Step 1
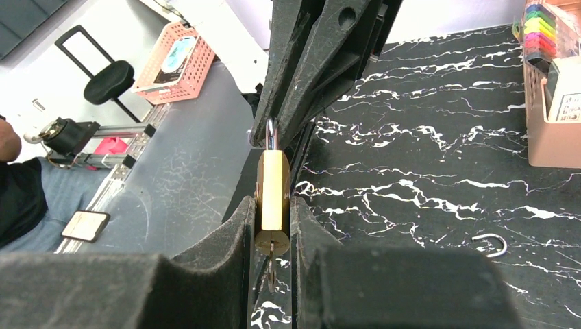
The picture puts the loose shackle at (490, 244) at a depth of 14.3 inches.
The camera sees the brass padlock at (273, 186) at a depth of 5.2 inches.
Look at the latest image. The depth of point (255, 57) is 18.5 inches.
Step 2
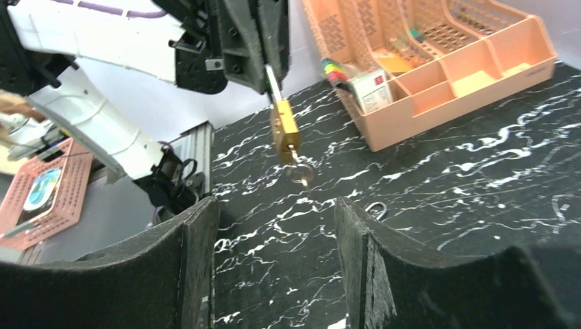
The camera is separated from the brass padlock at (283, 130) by 6.5 inches.
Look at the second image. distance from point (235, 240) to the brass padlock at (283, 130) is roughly 16.3 inches
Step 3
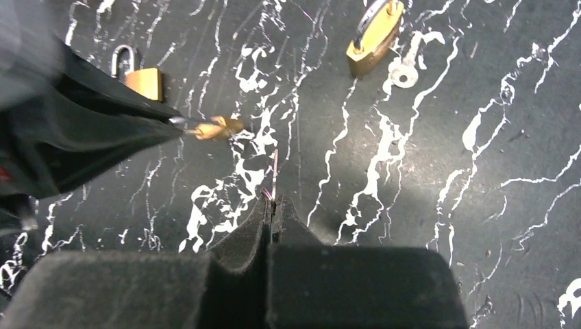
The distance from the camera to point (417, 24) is 8.9 inches.
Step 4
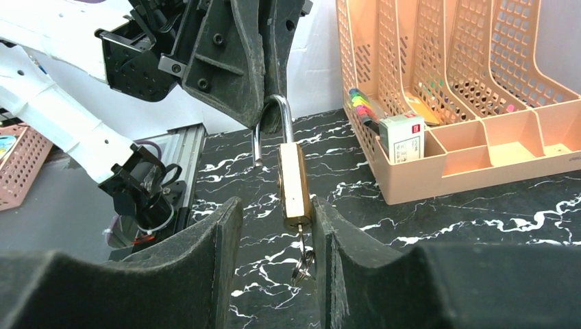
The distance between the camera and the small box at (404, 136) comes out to 16.6 inches.
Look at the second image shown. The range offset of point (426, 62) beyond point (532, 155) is 5.0 inches.
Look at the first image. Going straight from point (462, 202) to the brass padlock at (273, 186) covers 14.3 inches.
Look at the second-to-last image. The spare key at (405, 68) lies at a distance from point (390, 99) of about 1.0 inches.
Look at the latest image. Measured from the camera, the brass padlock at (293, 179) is 4.7 inches away.
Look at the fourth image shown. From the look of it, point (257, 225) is 19.5 inches from the camera.
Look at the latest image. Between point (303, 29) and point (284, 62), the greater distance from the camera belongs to point (303, 29).
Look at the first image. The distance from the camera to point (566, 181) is 14.4 inches.
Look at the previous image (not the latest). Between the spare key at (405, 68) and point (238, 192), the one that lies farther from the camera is point (238, 192).
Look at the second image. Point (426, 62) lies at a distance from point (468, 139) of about 6.7 inches.
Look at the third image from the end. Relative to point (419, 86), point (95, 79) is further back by 7.8 inches.
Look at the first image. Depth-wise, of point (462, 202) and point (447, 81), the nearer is point (462, 202).
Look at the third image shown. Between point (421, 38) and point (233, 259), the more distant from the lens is point (421, 38).
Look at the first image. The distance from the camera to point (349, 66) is 7.2 inches.
